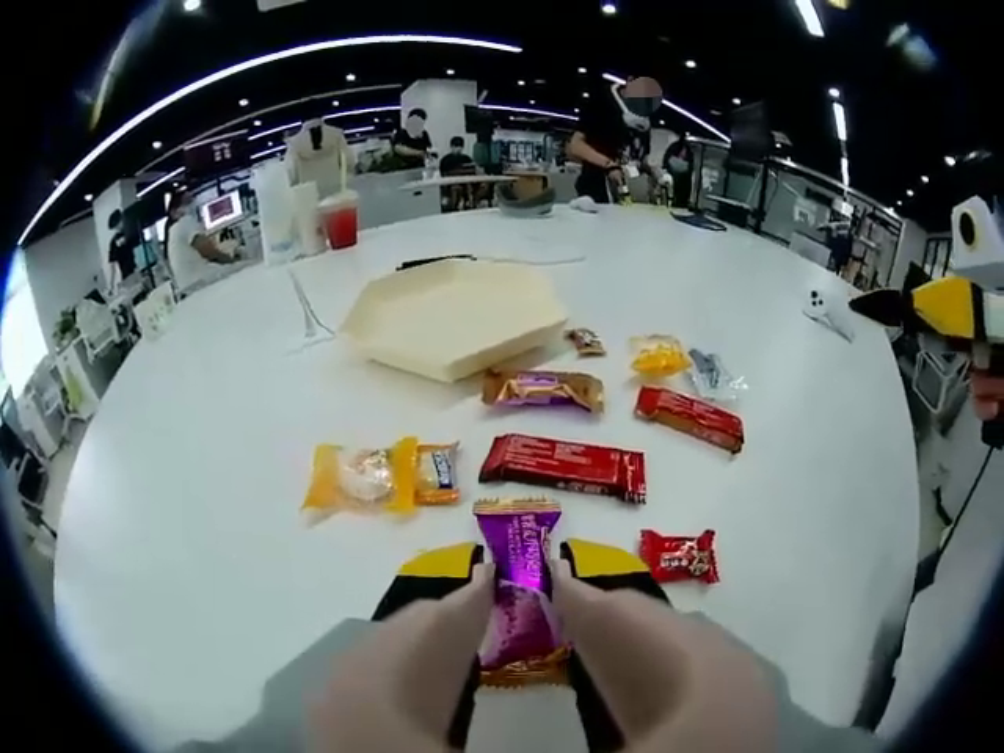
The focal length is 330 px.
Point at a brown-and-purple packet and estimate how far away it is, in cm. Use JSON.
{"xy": [543, 389], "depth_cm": 22.1}
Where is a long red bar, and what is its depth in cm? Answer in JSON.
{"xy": [562, 465], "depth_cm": 17.9}
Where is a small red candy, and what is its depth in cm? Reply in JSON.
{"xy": [680, 554], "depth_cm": 13.5}
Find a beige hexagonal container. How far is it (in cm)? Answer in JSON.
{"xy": [455, 317], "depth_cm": 32.1}
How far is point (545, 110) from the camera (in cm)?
411.0
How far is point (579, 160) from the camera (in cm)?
126.8
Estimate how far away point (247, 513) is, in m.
0.149
